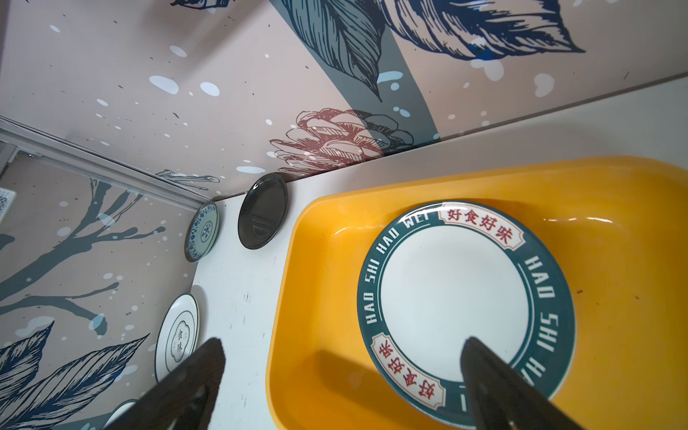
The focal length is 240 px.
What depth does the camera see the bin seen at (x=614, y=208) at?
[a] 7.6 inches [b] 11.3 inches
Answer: [a]
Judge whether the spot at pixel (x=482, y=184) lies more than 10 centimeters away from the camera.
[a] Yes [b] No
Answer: [a]
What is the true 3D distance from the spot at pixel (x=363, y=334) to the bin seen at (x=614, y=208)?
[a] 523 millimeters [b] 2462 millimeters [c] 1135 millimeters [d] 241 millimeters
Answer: [d]
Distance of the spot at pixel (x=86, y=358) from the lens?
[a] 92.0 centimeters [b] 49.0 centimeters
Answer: [b]
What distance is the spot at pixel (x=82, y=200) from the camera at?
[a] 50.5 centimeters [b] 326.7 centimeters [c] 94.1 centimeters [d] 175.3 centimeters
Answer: [a]
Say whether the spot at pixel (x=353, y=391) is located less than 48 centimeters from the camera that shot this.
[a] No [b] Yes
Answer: [b]
